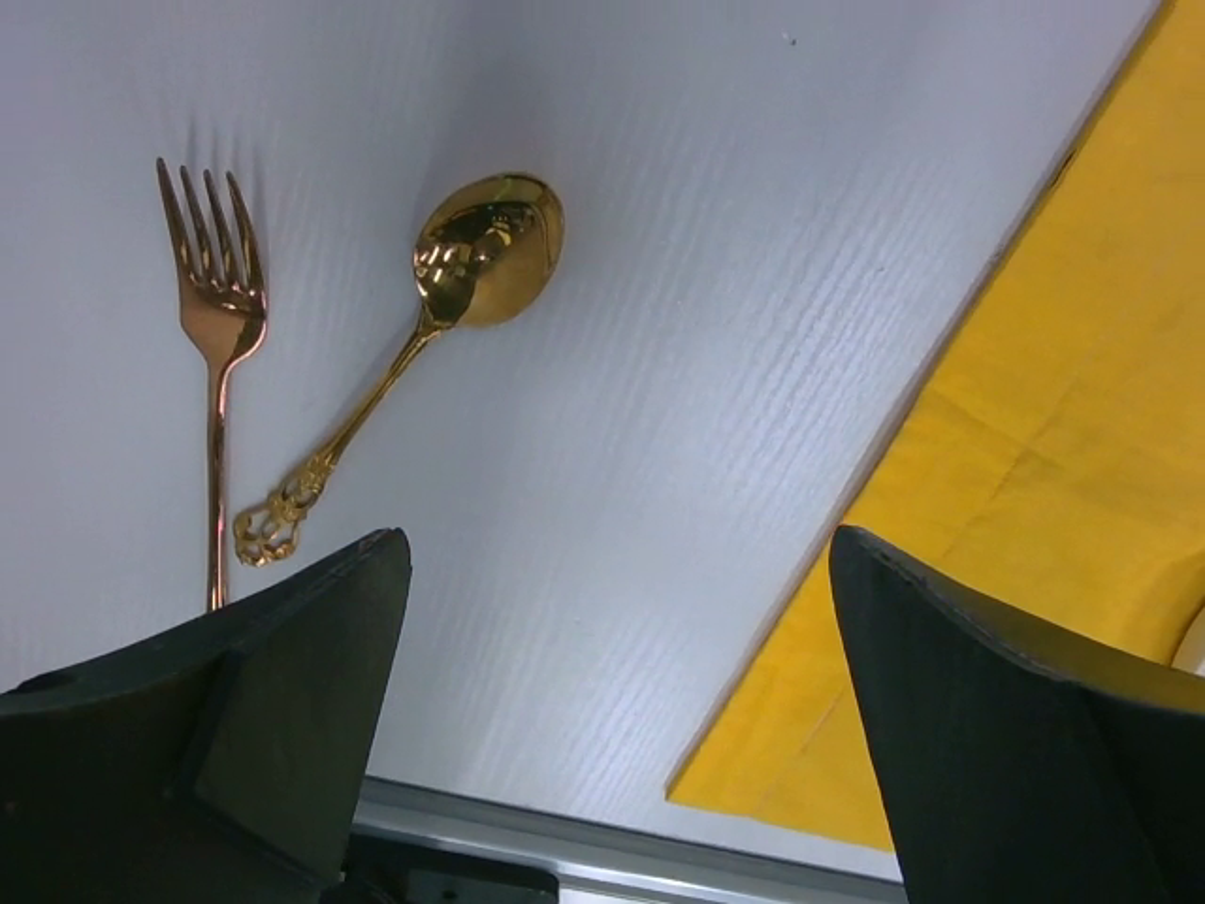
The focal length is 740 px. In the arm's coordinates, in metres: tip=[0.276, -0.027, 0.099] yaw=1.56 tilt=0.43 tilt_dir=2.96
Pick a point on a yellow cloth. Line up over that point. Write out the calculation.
Yellow cloth: at (1040, 475)
Spot straight below the gripper: (598, 395)
Error right in the picture ≈ 0.147 m
Error up in the picture ≈ -0.033 m
Picture right, in the arm's axes = (cos(yaw), sin(yaw)) = (cos(1.56), sin(1.56)) = (0.011, 1.000)
Picture up, in the arm's axes = (-sin(yaw), cos(yaw)) = (-1.000, 0.011)
Move = error right × picture right + error up × picture up = 0.147 × (0.011, 1.000) + (-0.033) × (-1.000, 0.011) = (0.035, 0.147) m
Target = tip + move = (0.276, -0.027) + (0.035, 0.147) = (0.311, 0.120) m
Length of the move = √(0.035² + 0.147²) = 0.151 m
Lined up already (within 0.02 m)? 0.151 ≥ 0.02, so no
